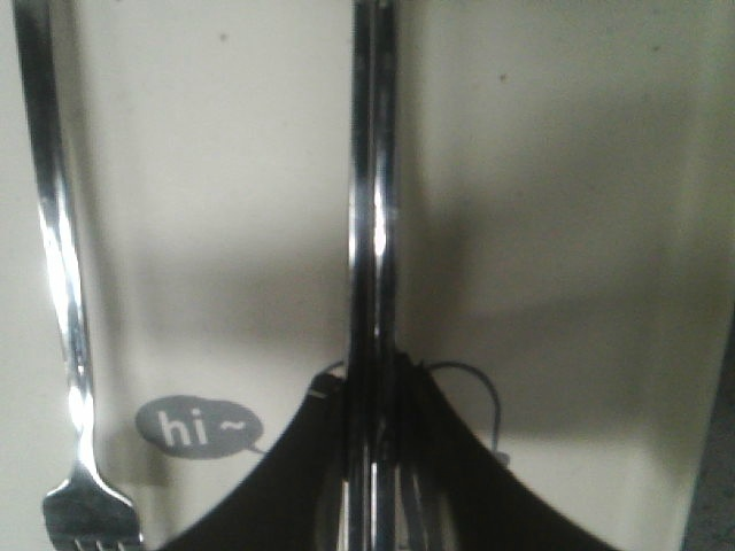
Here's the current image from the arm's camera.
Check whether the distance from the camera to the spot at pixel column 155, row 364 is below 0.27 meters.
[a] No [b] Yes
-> [b] Yes
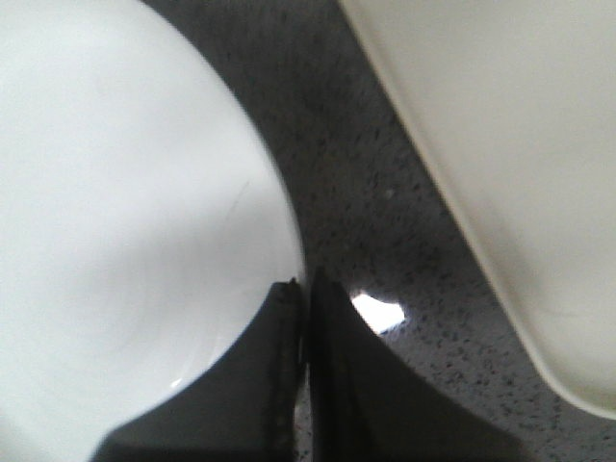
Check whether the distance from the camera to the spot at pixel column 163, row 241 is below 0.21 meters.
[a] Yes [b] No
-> [a] Yes
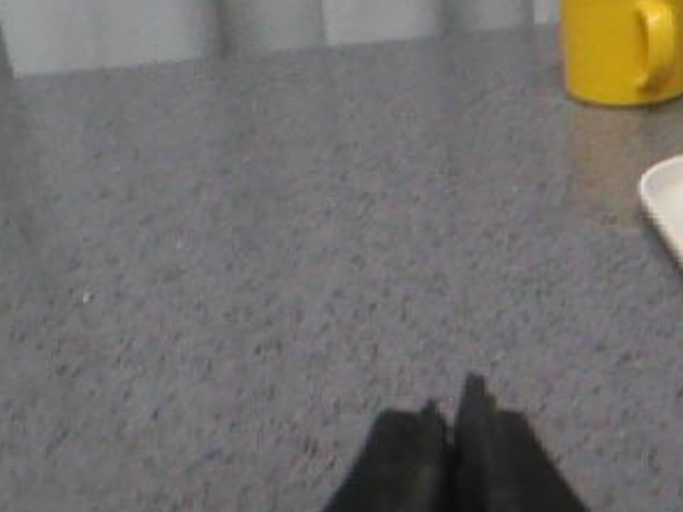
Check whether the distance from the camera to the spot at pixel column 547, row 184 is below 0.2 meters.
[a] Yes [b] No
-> [b] No
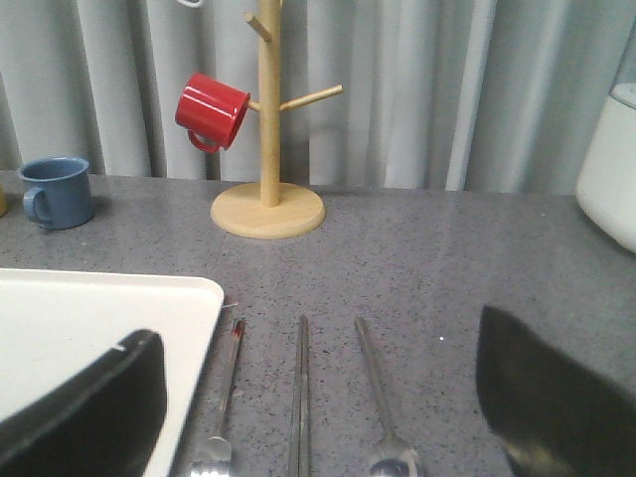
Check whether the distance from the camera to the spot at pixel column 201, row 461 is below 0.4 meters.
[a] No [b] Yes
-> [b] Yes
